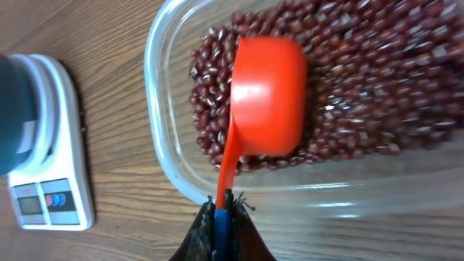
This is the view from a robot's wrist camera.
1. How should I move, left or right, to get my gripper in line with the red-orange scoop at (270, 66)?
right
2. how far ahead of the gripper tips is the red-orange scoop at (270, 66) along its axis
Roughly is fine.
Roughly 30 mm.
3. Please say whether the scale at (47, 180) lies to the right of the robot's hand. Reply YES or NO.
NO
4. how far is the scale at (47, 180) in front of gripper along the direction its pointing
Roughly is fine.
About 157 mm.
